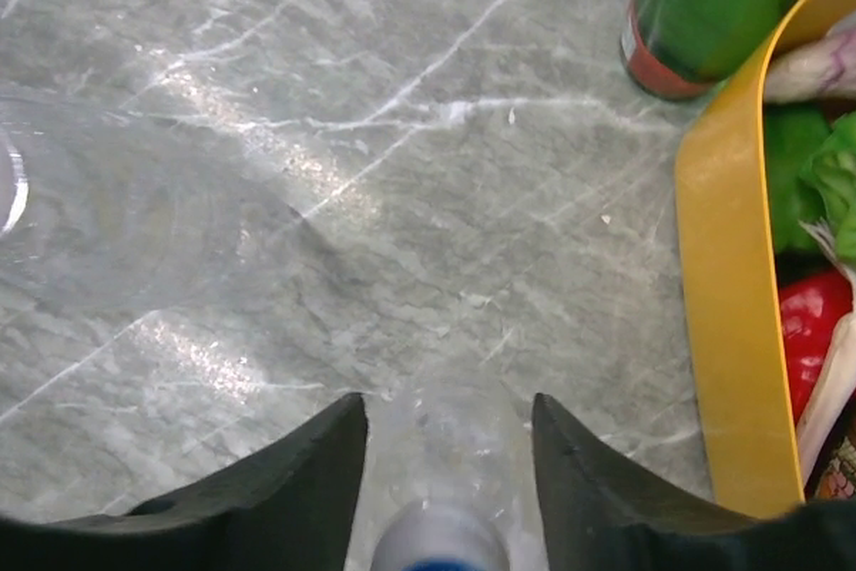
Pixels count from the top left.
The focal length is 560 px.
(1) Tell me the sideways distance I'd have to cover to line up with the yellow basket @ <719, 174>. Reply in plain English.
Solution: In the left-right direction, the yellow basket is displaced from the claw by 0.110 m to the right.
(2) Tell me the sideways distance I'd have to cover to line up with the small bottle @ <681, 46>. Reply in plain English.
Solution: In the left-right direction, the small bottle @ <681, 46> is displaced from the claw by 0.102 m to the right.
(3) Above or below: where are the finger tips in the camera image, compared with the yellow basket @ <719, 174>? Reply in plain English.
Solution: In the camera image, the finger tips are below the yellow basket @ <719, 174>.
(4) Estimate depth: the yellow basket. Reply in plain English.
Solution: The depth of the yellow basket is 0.232 m.
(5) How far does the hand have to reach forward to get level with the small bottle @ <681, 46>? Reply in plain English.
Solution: For the fingertips to be even with the small bottle @ <681, 46>, the arm must advance 0.184 m.
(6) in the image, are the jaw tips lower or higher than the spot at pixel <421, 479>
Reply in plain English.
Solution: The jaw tips are higher in the image.
